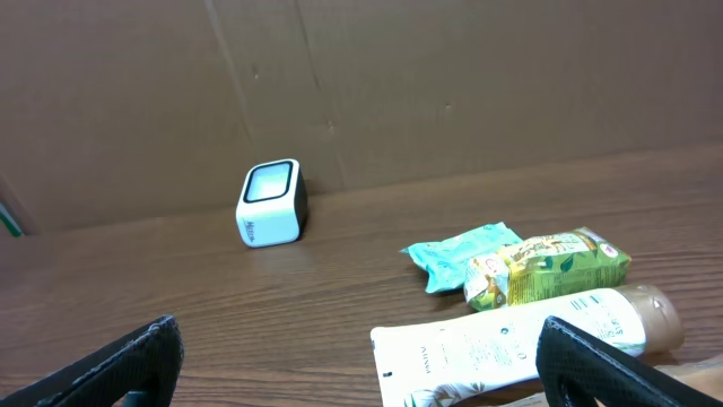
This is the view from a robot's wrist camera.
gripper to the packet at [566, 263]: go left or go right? Right for the packet at [566, 263].
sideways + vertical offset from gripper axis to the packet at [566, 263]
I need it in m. The gripper should go 0.171 meters right and 0.101 meters down.
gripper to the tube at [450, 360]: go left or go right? Right for the tube at [450, 360].
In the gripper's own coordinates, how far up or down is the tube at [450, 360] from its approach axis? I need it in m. In gripper coordinates, the vertical correction needed to align with the tube at [450, 360] is 0.141 meters down.
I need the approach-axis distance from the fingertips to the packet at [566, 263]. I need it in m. 0.182 meters from the fingertips.
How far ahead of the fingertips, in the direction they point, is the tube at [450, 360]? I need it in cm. Around 12.0 centimeters to go.
